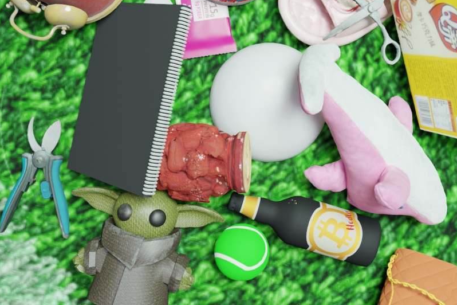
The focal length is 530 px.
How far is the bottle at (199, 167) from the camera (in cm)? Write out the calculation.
Opposite edges: (161, 163), (251, 162)
Physical span ≈ 10.4 cm
Span in the image = √((251 − 161)² + (163 − 162)²) = 90 px
Depth = focal length × physical span ÷ span in the image = 530 × 10.4 ÷ 90 = 61.2 cm
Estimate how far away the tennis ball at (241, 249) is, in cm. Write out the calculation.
Opposite edges: (243, 224), (243, 281)
Physical span ≈ 6.8 cm
Span in the image = 281 − 224 = 57 px
Depth = focal length × physical span ÷ span in the image = 530 × 6.8 ÷ 57 = 63.2 cm
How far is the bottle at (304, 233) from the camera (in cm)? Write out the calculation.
Opposite edges: (230, 198), (379, 245)
Physical span ≈ 18.8 cm
Span in the image = √((379 − 230)² + (245 − 198)²) = 156 px
Depth = focal length × physical span ÷ span in the image = 530 × 18.8 ÷ 156 = 63.9 cm
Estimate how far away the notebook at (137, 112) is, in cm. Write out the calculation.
Opposite edges: (148, 3), (110, 184)
Physical span ≈ 21.0 cm
Span in the image = √((148 − 110)² + (184 − 3)²) = 185 px
Depth = focal length × physical span ÷ span in the image = 530 × 21.0 ÷ 185 = 60.2 cm
